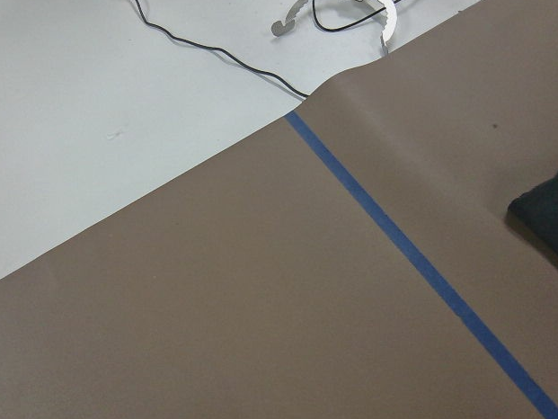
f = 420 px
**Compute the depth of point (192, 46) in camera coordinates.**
59.8 centimetres.

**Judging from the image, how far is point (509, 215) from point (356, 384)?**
15.8 centimetres.

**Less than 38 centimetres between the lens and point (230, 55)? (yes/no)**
No.

